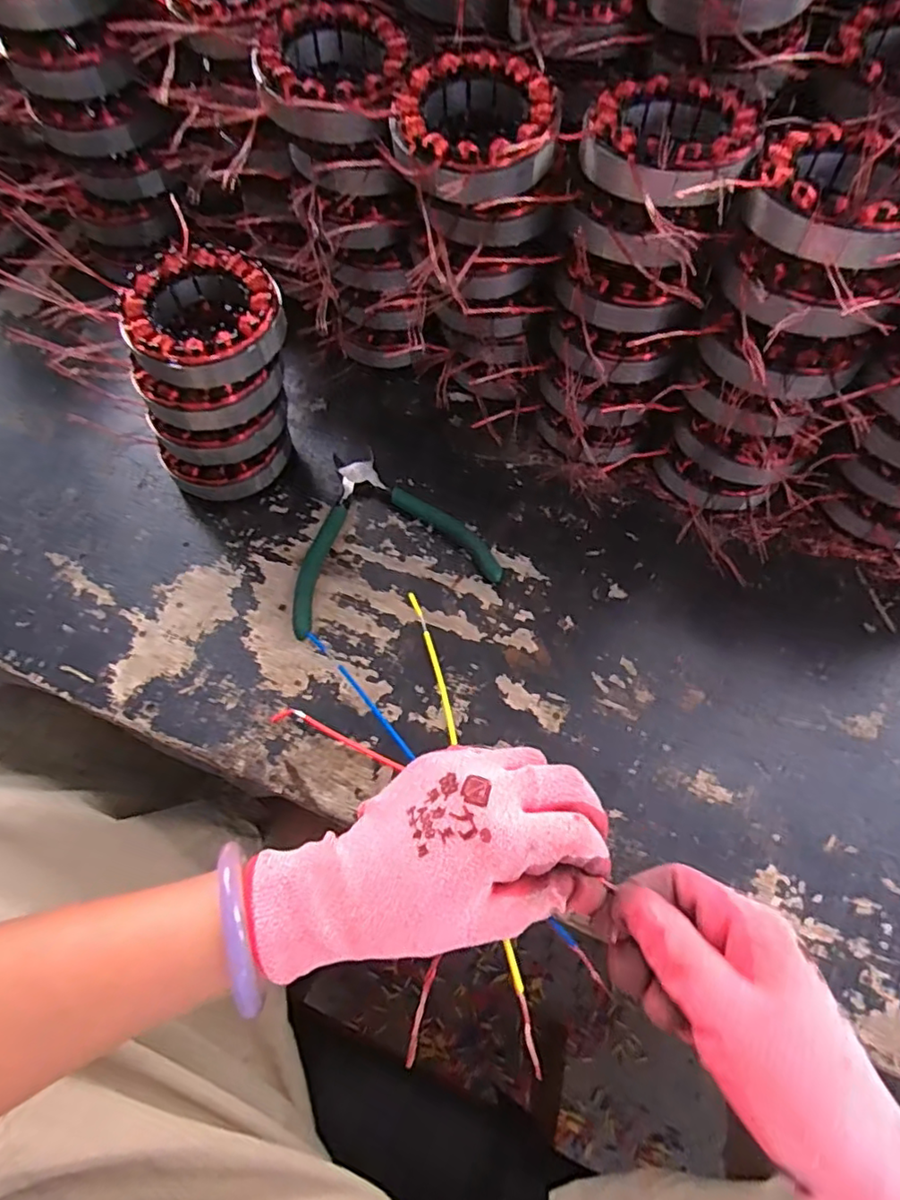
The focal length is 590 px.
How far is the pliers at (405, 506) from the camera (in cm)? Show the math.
Opposite edges: (296, 575), (503, 574)
True size parallel to the image plane ≈ 14.3 cm
Size in pixels = √((503 − 296)² + (575 − 574)²) = 207 px
Distance = focal length × true size ÷ size in pixels = 590 × 14.3 ÷ 207 = 40.8 cm
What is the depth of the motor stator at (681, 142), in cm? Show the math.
Opposite edges: (580, 140), (760, 139)
True size parallel to the image plane ≈ 9.1 cm
Size in pixels = √((760 − 580)² + (140 − 139)²) = 180 px
Distance = focal length × true size ÷ size in pixels = 590 × 9.1 ÷ 180 = 29.8 cm
